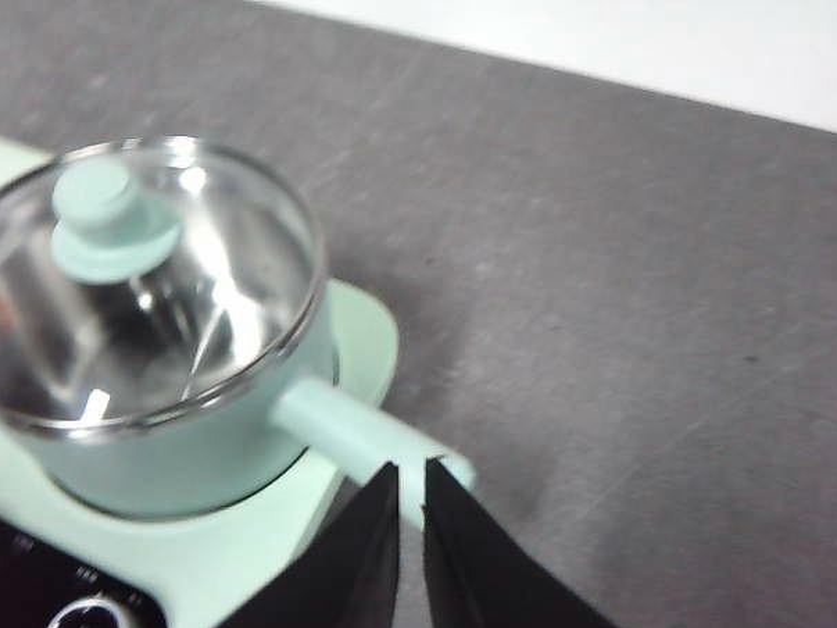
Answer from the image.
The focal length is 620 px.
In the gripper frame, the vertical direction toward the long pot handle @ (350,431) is down.
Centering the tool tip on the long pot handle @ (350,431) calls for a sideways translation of 2.4 cm to the left.
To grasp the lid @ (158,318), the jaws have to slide left.
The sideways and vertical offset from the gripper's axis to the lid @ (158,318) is 12.5 cm to the left and 3.5 cm down.
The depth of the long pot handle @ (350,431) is 24.4 cm.
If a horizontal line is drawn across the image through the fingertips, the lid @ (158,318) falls above it.
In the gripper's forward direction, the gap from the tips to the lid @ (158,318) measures 18.9 cm.
